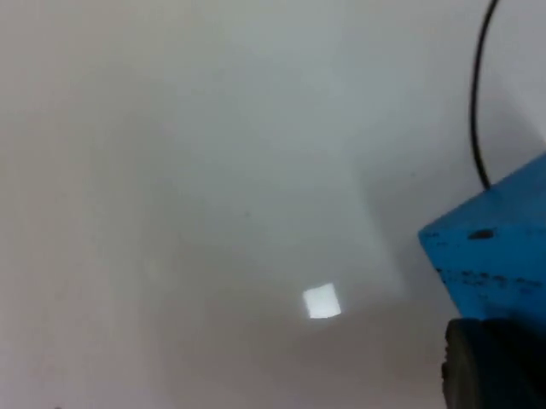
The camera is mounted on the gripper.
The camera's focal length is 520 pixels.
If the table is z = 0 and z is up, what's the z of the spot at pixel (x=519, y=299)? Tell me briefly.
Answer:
It's 3.7cm up.
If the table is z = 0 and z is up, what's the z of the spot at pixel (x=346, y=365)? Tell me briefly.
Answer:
It's 0.0cm up.
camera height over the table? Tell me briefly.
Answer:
The camera is at 13.5cm.
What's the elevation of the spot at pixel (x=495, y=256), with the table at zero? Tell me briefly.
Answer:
Its height is 3.3cm.
